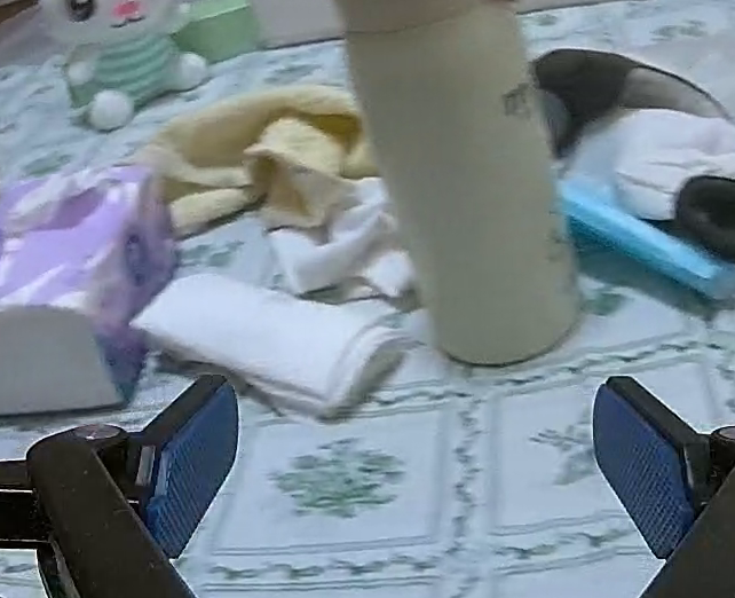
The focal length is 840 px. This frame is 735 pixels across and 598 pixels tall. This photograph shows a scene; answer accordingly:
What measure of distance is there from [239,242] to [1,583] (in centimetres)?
23.9

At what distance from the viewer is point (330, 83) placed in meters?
0.63

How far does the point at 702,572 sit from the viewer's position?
68 millimetres

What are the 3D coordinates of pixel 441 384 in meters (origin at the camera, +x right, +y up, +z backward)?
(0.029, -0.034, -0.343)

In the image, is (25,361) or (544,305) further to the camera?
(25,361)

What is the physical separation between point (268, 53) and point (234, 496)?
50.7cm

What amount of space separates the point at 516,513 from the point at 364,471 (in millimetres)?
61

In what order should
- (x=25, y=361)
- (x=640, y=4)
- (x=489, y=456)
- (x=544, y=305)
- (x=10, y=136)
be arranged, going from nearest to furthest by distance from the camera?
(x=489, y=456), (x=544, y=305), (x=25, y=361), (x=640, y=4), (x=10, y=136)

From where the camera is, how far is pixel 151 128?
65.6cm

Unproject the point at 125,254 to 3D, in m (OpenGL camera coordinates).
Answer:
(-0.116, 0.019, -0.402)

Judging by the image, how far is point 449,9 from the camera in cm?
26.7

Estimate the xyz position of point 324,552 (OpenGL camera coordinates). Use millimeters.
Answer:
(-15, -86, -283)

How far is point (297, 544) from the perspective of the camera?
28.8cm

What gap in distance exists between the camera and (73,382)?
36.9cm

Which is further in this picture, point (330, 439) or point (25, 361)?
point (25, 361)

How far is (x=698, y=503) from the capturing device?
91 millimetres

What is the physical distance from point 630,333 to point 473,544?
0.11 meters

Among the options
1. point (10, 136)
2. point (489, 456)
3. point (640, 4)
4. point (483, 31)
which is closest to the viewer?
point (483, 31)

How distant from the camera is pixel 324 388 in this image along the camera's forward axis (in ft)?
1.10

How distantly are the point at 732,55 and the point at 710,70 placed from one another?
23mm

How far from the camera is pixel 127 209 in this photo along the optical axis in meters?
0.41

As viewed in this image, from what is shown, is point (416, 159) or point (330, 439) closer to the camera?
point (416, 159)

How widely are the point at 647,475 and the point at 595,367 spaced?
8.67 inches
